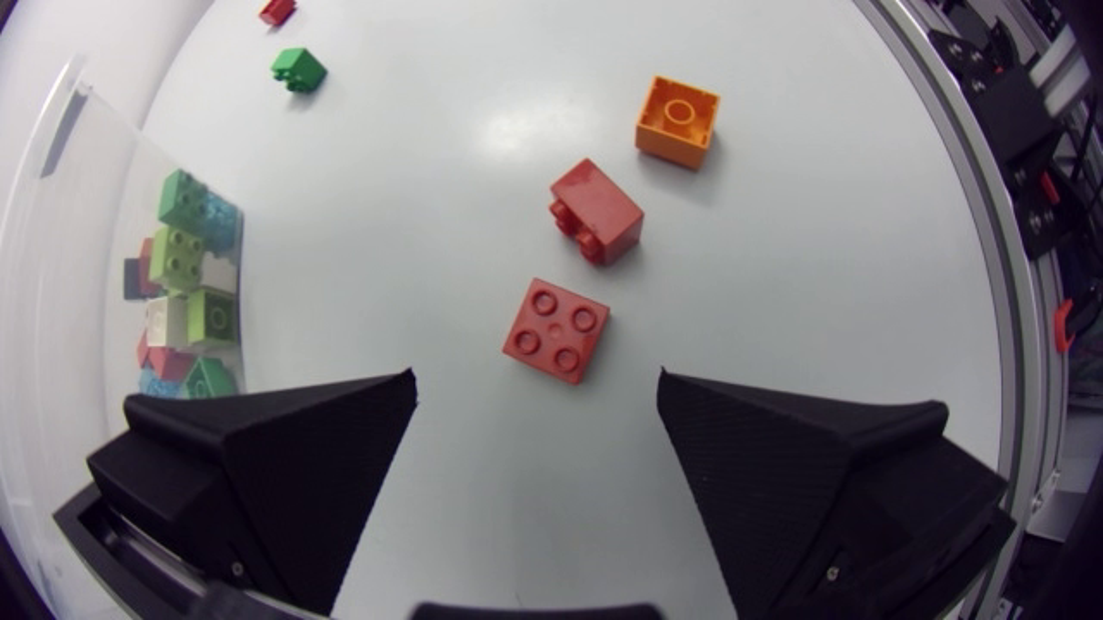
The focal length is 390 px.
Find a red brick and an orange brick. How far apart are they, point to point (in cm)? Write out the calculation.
Red brick: pixel (555, 328), depth ~ 14.3 cm
Orange brick: pixel (678, 119), depth ~ 15.8 cm
Gap in the image plane ~ 10.7 cm
Depth gap = 15.8 - 14.3 = 1.5 cm
Straight-line distance = sqrt(gap in the image plane**2 + depth gap**2) = sqrt(10.7**2 + 1.5**2) = 10.8 cm
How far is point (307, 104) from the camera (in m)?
0.23
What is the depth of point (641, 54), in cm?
18.3
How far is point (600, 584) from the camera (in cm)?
13.4
